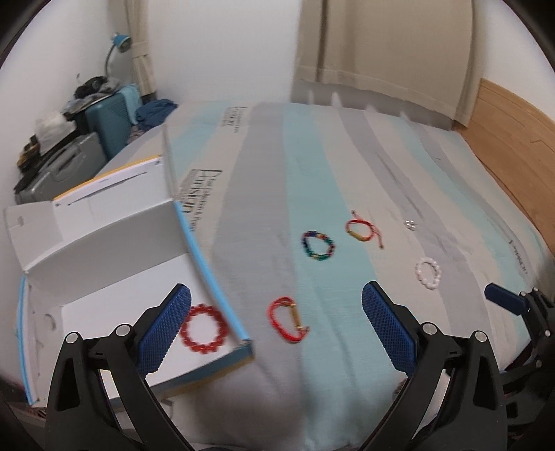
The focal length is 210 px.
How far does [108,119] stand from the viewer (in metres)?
0.651

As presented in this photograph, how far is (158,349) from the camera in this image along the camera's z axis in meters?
0.071

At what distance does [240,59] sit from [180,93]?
0.403 m

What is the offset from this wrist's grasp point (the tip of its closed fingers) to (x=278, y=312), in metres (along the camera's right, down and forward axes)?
(0.004, 0.090, 0.168)

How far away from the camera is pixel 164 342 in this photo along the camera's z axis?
7.7 cm

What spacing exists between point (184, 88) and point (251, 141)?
697 millimetres

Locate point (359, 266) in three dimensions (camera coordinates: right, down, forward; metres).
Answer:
(0.150, 0.069, 0.363)

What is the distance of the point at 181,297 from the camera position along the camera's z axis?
0.335ft

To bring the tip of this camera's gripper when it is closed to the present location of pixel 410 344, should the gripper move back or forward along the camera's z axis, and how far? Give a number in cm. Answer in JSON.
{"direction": "back", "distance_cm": 7.1}

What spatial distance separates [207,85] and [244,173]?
2.695 feet

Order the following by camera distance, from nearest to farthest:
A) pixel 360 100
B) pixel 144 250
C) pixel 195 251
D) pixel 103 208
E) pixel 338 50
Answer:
pixel 195 251, pixel 144 250, pixel 103 208, pixel 338 50, pixel 360 100

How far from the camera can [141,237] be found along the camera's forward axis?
29.2 cm

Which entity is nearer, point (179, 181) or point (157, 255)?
point (157, 255)

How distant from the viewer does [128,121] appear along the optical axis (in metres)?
0.801

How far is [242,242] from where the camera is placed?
39.2cm

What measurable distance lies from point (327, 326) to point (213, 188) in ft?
1.343

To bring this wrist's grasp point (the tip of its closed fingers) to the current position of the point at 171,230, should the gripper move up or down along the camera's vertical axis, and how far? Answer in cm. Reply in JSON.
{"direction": "up", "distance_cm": 3.1}

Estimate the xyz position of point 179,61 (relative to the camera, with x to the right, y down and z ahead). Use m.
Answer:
(-0.547, -0.939, 0.833)

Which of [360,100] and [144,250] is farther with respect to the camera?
[360,100]

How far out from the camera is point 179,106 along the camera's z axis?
3.205 feet

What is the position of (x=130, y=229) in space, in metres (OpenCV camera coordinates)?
(-0.222, 0.002, 0.271)

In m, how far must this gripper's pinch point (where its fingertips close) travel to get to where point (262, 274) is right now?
0.220

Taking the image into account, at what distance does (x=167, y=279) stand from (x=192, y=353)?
0.136 m

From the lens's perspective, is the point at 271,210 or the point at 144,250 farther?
the point at 271,210

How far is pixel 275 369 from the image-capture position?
23.9 centimetres

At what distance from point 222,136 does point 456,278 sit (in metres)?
0.878

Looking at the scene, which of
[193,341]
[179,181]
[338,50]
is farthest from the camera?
[338,50]
